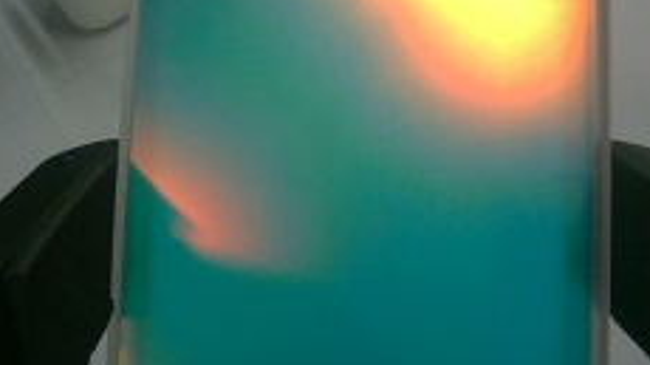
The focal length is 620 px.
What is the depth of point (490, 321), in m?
0.080
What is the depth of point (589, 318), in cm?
8.0
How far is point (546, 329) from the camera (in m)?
0.080
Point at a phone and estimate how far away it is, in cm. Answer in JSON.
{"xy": [354, 338], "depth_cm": 7.9}
